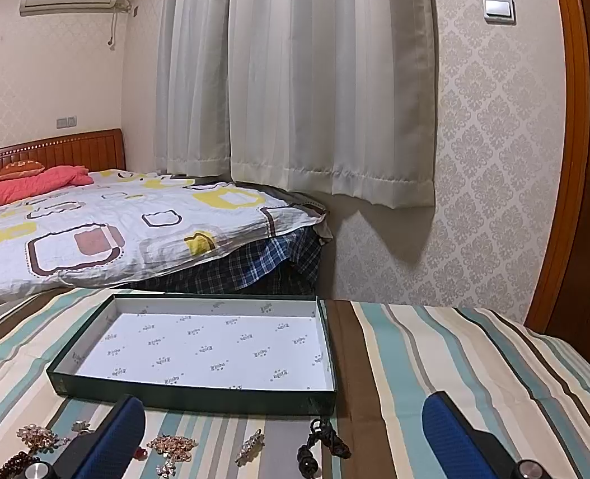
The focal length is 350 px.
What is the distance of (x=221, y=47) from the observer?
1.304 meters

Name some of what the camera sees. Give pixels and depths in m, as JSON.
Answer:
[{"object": "black beaded tassel charm", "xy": [308, 462], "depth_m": 0.245}, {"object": "small silver brooch", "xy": [249, 446], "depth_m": 0.265}, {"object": "bed", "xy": [68, 239], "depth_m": 0.761}]

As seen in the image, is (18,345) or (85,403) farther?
(18,345)

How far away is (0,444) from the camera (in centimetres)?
20.7

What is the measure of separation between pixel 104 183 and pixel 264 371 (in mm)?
1895

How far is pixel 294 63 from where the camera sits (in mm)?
994

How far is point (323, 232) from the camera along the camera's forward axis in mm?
1163

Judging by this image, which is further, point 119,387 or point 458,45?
point 458,45

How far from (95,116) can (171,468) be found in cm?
291.6

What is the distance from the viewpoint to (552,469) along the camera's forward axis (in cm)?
21.7

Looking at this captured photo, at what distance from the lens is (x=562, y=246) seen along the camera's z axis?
2.117ft

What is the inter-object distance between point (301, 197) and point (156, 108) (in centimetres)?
113.2

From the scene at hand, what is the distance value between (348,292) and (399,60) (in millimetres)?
781

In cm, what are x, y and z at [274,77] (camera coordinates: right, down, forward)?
(-6.5, -56.0, 108.1)

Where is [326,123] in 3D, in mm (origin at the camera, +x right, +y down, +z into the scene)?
(99, -367, 1032)

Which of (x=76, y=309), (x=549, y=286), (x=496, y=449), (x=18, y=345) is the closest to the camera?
(x=496, y=449)

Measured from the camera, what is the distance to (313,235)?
1160mm

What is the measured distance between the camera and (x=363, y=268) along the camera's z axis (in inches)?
43.84
